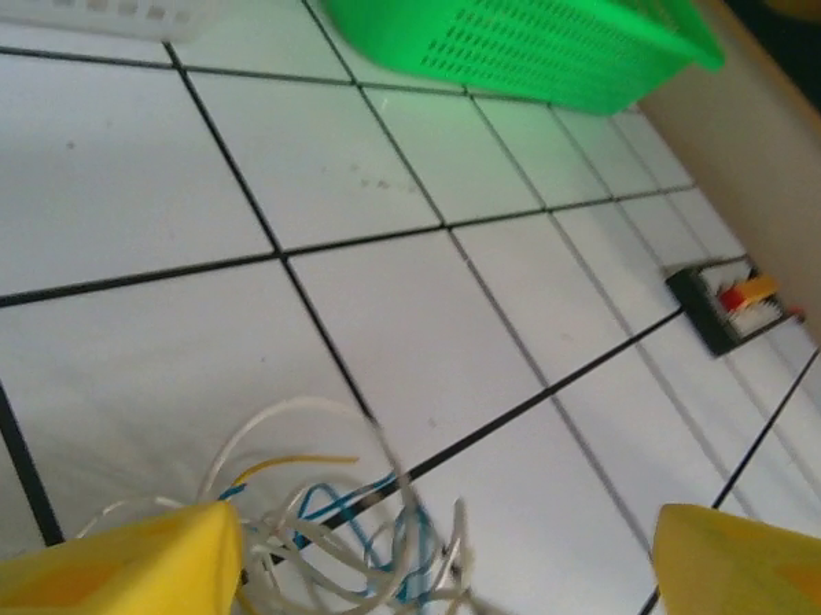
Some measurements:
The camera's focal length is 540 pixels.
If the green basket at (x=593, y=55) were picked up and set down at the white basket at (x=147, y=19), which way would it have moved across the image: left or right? left
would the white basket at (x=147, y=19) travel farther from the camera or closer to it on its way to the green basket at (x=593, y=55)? farther
